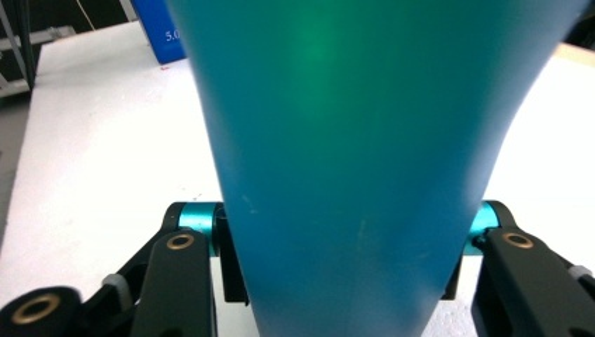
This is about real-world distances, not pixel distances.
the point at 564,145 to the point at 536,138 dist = 1.8 cm
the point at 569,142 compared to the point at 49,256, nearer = the point at 49,256
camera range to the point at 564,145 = 23.1 cm
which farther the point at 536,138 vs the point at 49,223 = the point at 536,138
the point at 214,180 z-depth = 22.7 cm
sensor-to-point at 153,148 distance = 26.0 cm
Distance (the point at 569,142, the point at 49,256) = 37.4 cm
